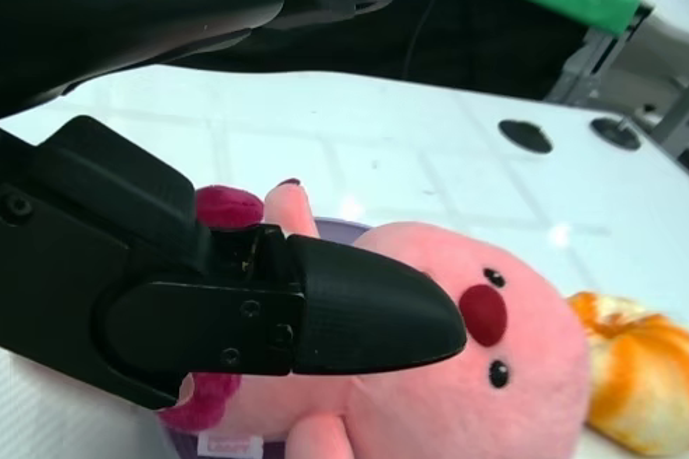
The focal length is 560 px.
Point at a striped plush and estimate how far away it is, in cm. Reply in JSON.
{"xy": [644, 384], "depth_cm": 29.6}
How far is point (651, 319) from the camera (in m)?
0.34
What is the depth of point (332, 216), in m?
0.40
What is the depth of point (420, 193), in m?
0.45
